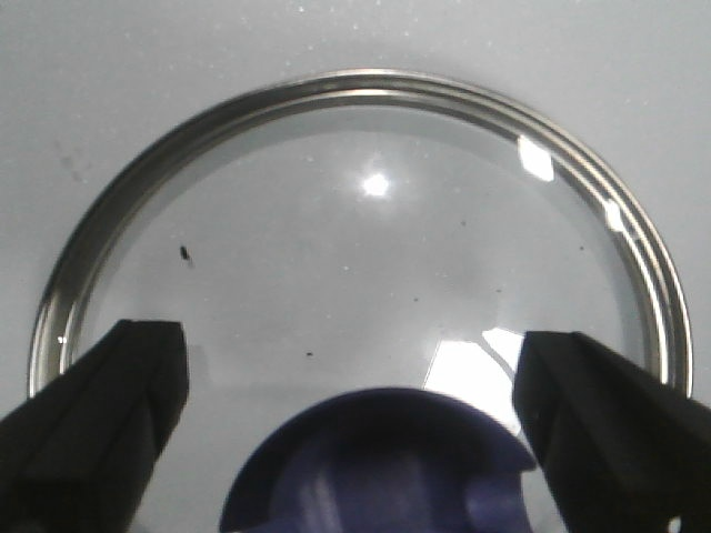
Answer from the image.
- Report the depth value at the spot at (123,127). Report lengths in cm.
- The spot at (123,127) sits about 13 centimeters away.
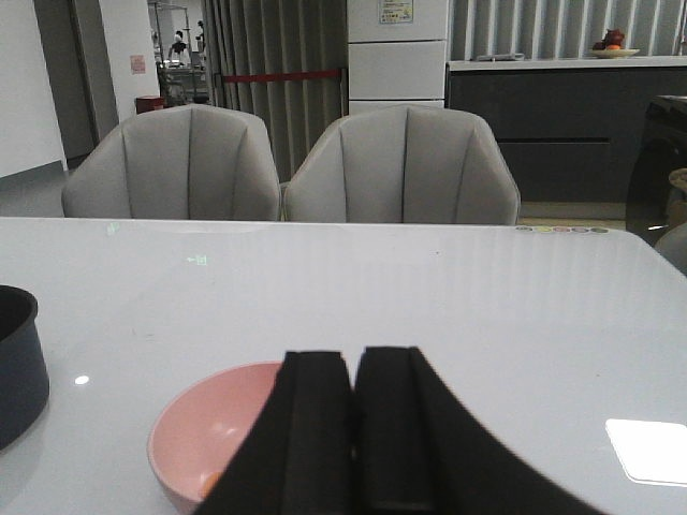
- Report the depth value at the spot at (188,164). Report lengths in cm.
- The spot at (188,164) sits about 121 centimeters away.
